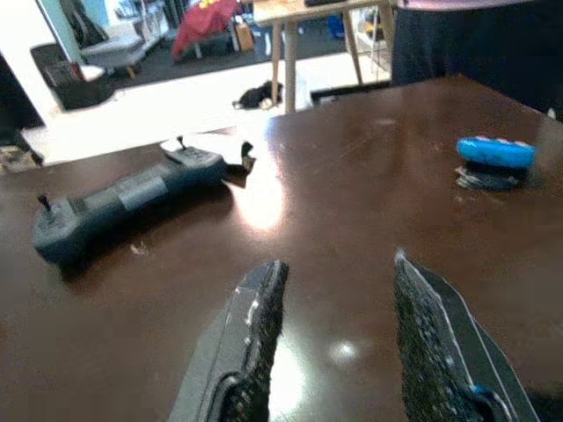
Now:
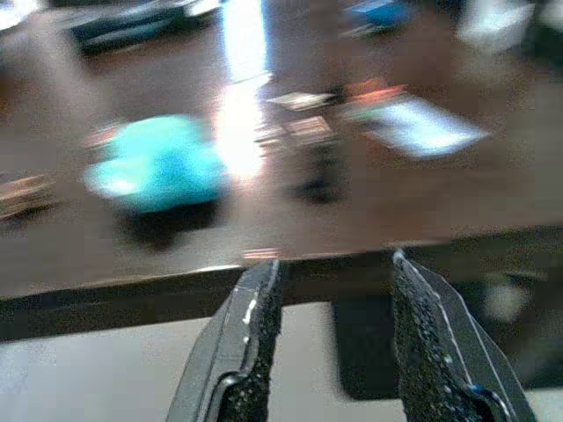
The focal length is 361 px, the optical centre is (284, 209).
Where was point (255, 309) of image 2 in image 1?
on the gripper
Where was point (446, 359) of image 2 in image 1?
on the gripper
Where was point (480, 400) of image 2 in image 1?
on the gripper
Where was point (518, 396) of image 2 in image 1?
on the gripper
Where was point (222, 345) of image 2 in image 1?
on the gripper
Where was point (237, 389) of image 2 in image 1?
on the gripper
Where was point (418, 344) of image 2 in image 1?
on the gripper
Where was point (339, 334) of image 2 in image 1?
out of view
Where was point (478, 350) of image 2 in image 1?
on the gripper
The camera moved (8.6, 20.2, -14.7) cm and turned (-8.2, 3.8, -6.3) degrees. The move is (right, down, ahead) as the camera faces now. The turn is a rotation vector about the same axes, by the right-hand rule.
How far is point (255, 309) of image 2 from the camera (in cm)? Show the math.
Match in image 1: it moves with the camera, so can't triangulate
Depth ≈ 8.3 cm
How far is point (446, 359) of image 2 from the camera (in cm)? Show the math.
Match in image 1: it moves with the camera, so can't triangulate
Depth ≈ 7.1 cm
